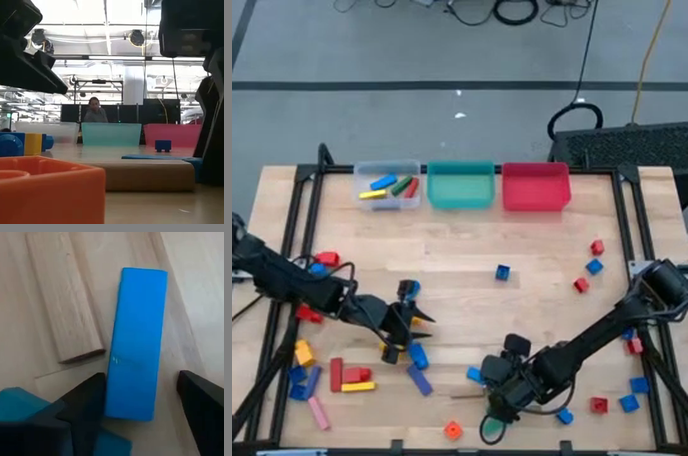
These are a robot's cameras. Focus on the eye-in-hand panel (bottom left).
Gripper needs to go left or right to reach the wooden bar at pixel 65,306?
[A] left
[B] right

A

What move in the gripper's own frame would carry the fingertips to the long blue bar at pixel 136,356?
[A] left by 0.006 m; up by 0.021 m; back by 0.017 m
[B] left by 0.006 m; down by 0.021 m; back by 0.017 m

A

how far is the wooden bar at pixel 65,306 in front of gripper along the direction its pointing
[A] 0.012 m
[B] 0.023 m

A

